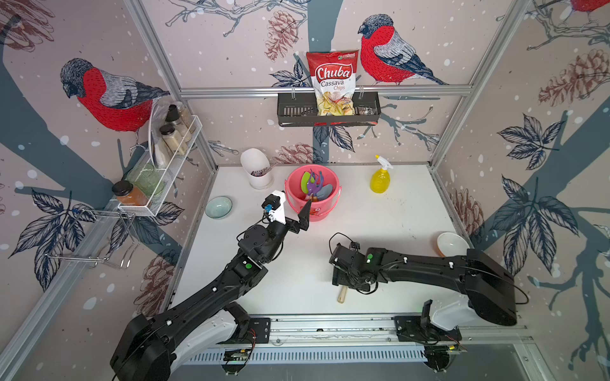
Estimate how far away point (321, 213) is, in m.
0.93
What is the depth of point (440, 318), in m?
0.60
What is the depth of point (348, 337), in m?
0.74
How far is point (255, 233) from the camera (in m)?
0.55
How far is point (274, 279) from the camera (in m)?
0.86
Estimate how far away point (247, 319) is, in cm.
66.7
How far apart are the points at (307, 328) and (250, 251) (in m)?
0.42
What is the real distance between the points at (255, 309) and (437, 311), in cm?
57.3
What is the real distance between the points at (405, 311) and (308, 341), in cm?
33.6
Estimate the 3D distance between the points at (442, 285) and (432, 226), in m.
0.57
